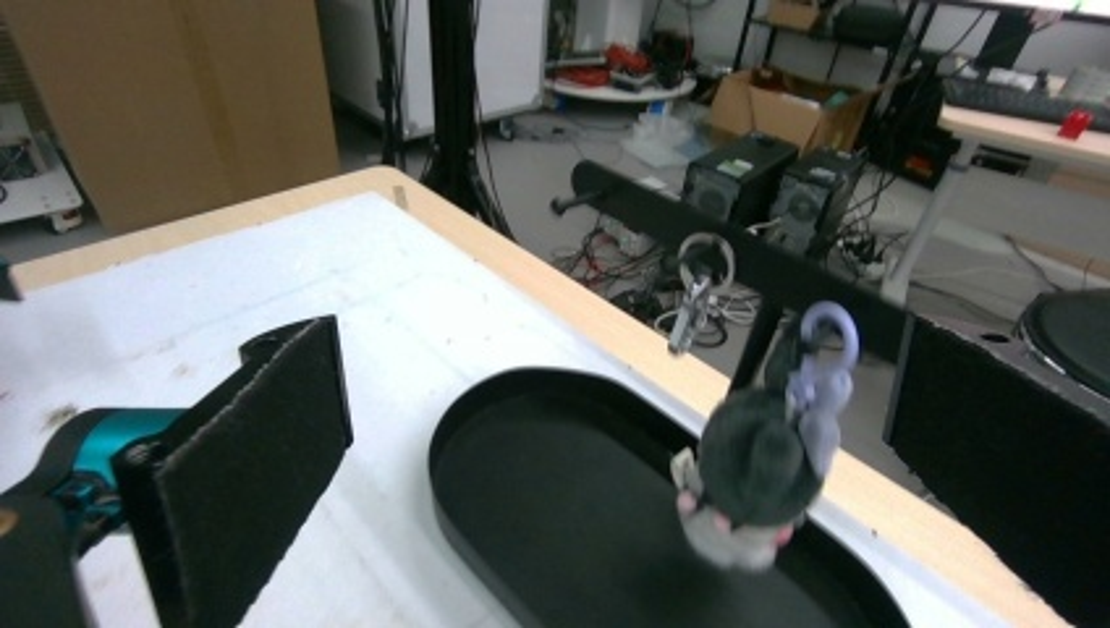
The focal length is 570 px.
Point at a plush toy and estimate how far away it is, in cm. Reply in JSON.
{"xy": [750, 485], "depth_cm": 23.7}
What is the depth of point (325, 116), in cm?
192.2
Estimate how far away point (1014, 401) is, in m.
0.069
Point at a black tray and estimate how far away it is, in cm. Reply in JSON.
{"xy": [553, 446], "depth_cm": 39.0}
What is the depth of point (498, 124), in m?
2.564
